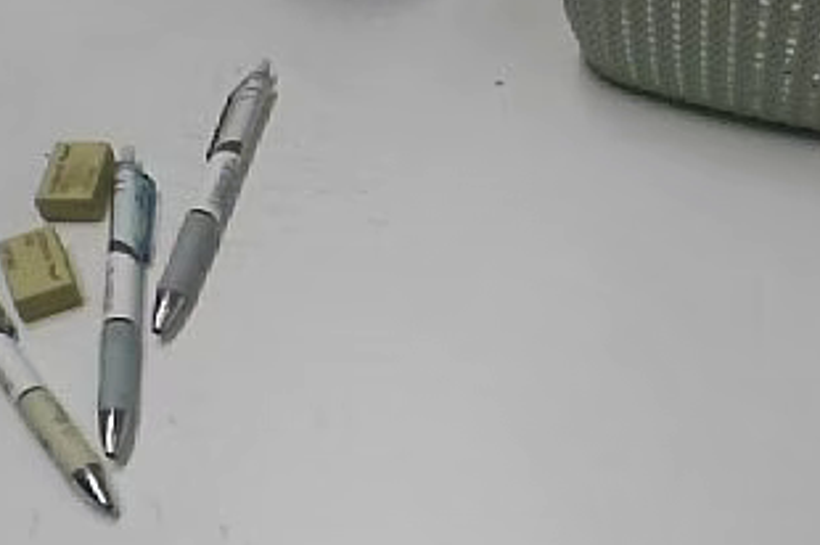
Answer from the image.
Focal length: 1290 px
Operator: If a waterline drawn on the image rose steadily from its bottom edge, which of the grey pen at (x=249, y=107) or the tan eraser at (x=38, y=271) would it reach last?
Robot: the grey pen
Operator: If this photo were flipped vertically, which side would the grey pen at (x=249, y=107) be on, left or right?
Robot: left
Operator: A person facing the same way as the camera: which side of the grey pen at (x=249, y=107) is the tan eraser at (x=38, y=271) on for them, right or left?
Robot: left
